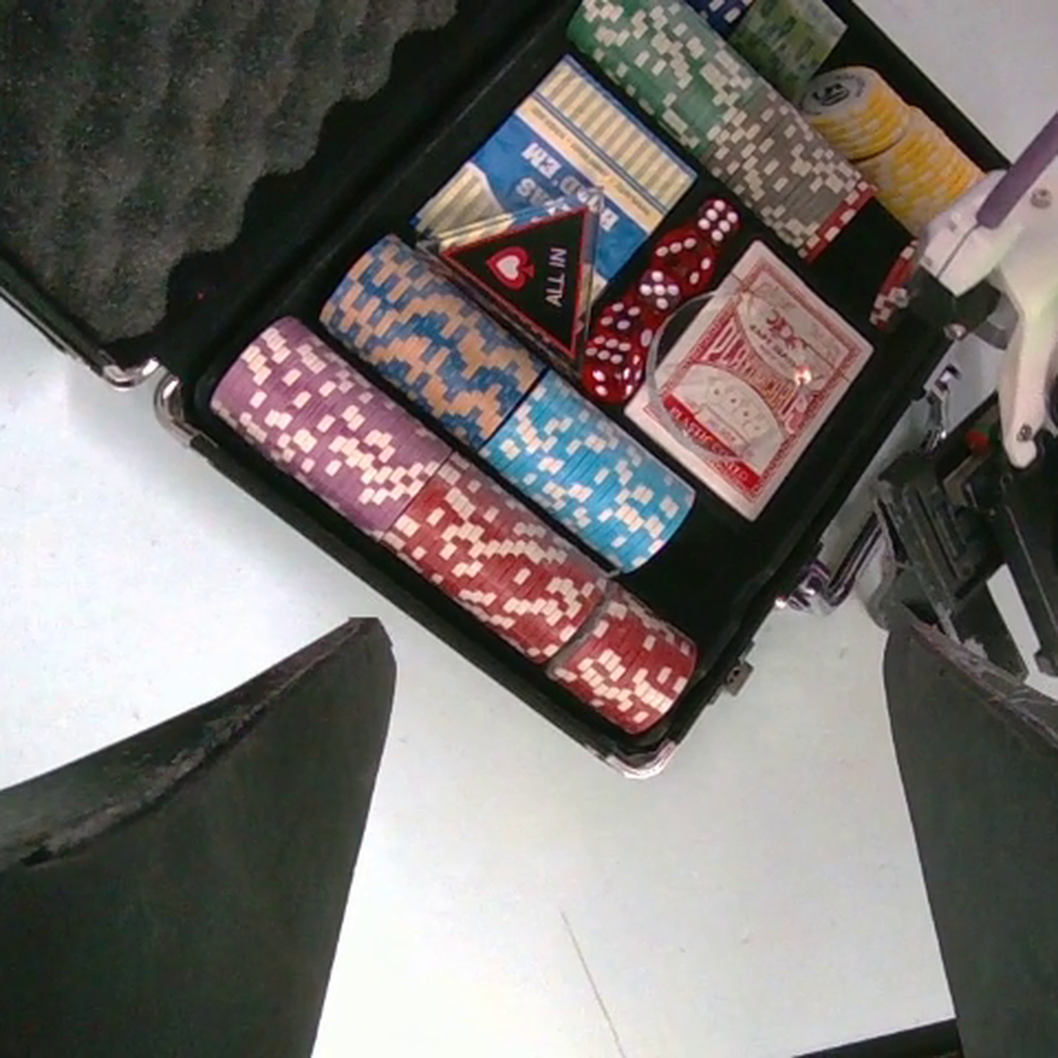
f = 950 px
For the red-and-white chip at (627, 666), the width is 1.5 inches.
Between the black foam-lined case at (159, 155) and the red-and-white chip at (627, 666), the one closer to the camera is the black foam-lined case.
